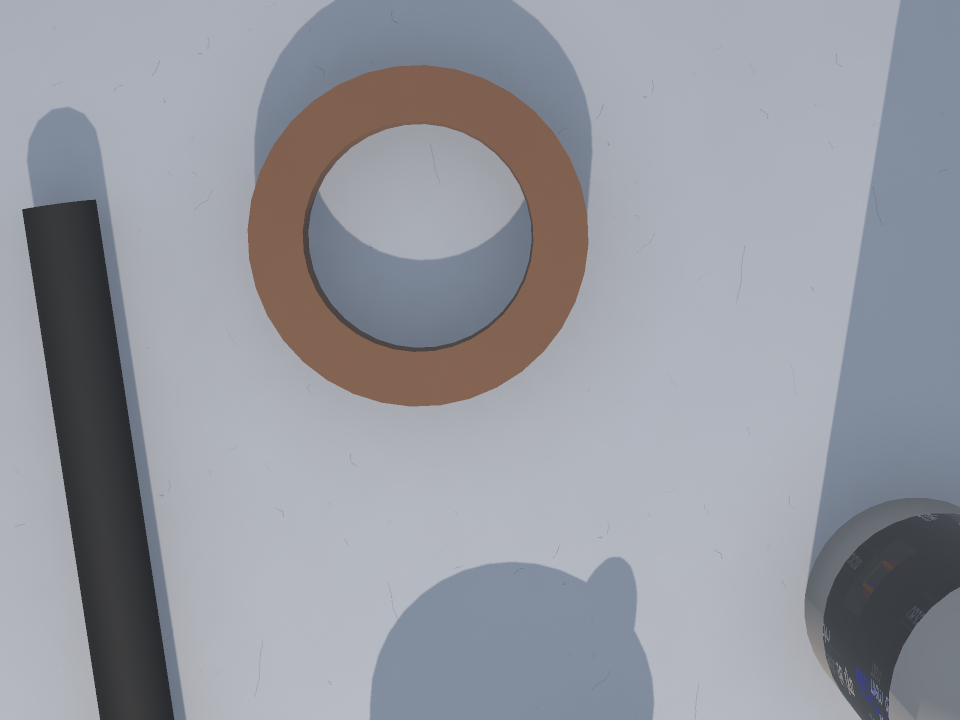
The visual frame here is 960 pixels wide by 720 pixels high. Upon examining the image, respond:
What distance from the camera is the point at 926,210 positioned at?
2.371ft

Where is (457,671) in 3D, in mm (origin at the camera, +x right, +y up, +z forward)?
(-8, -107, 733)

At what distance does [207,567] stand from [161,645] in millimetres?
32

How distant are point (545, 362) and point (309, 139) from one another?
4.37 inches

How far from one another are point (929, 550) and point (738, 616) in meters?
0.113

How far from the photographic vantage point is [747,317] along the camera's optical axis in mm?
725

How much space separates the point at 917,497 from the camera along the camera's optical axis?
72.9 centimetres

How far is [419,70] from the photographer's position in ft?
2.282

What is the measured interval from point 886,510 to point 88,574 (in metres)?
0.268

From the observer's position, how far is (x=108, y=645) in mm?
706

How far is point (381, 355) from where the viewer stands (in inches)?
27.61

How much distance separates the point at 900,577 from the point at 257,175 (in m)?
0.255

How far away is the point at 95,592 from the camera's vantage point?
2.317ft

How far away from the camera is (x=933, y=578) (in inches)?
23.67

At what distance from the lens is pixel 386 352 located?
701 mm

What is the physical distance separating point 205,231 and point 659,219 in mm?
155

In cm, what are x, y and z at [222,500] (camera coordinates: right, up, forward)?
(-8.8, -4.8, 72.9)

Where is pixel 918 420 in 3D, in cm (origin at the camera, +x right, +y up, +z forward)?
(15.0, -2.1, 72.7)
